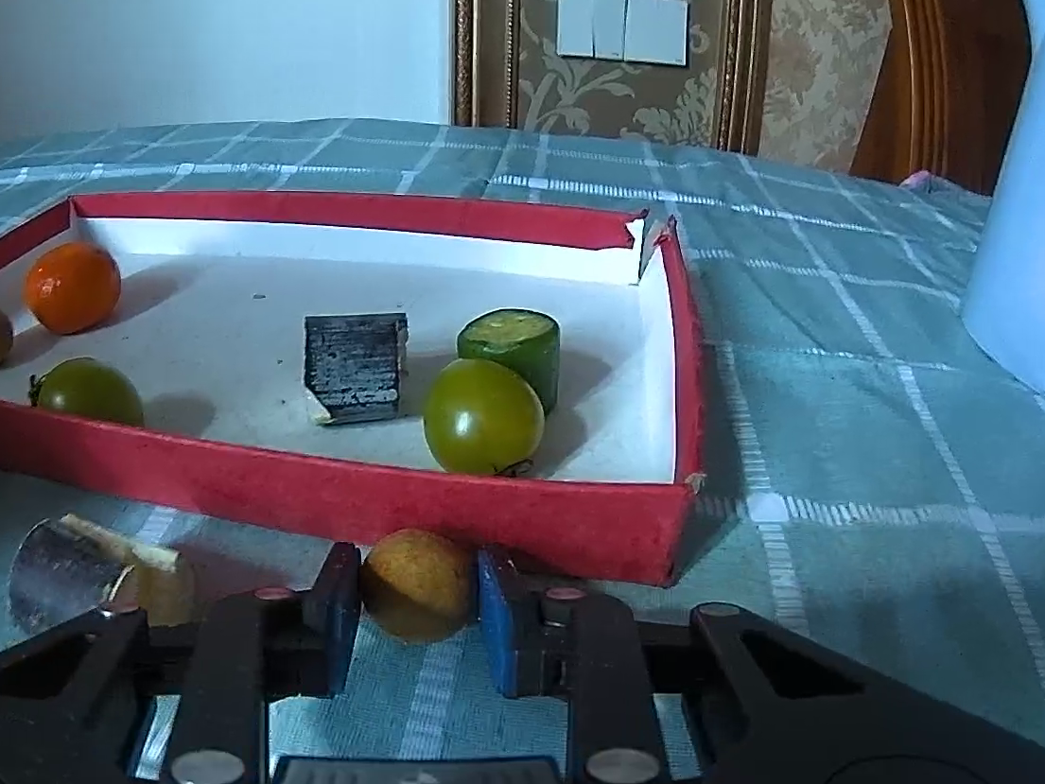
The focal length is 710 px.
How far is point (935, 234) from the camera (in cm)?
43.4
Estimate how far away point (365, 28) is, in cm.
83.0
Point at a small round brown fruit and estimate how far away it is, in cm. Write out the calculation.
Pixel: (415, 574)
Endpoints: (417, 530), (417, 642)
Apparent size = 642 − 530 = 112 px
Actual size ≈ 2.5 cm
Depth = focal length × actual size ÷ apparent size = 710 × 2.5 ÷ 112 = 15.8 cm
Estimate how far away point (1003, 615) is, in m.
0.149
